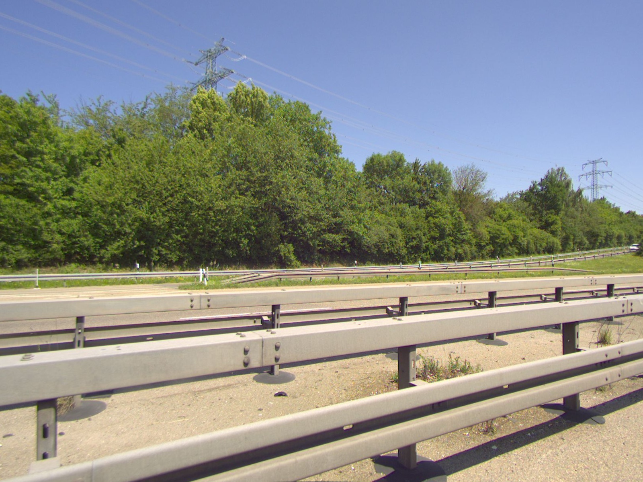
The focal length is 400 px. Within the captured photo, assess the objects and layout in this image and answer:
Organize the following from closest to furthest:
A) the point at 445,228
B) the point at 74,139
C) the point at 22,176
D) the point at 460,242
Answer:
the point at 22,176, the point at 74,139, the point at 445,228, the point at 460,242

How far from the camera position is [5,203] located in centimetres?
2525

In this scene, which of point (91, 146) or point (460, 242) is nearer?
point (91, 146)

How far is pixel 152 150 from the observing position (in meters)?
30.7

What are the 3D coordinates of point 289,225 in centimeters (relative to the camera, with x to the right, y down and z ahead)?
(-304, -145, 3798)

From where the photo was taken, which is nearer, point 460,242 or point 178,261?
point 178,261

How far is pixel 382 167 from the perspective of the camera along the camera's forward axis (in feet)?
185

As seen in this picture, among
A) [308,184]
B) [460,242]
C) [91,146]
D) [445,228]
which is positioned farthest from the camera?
[460,242]

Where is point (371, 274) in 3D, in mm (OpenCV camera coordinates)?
(3569, 2240, 27838)

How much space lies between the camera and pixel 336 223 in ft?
141

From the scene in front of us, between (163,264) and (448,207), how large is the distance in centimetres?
4109

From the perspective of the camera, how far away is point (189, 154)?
3227cm

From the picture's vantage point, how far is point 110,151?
93.1 feet

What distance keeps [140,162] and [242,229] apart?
9473 millimetres

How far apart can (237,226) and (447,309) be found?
99.5 feet

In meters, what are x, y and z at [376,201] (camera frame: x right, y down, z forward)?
(7.33, -5.10, 52.59)

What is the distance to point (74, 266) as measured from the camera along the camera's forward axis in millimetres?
27438

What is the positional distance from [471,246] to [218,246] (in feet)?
130

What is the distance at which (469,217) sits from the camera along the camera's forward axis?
60.8 m

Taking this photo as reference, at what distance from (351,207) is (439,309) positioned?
1472 inches

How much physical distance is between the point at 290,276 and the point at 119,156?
1982 centimetres

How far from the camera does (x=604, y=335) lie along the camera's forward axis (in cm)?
658

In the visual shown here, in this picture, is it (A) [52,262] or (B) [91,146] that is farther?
(B) [91,146]
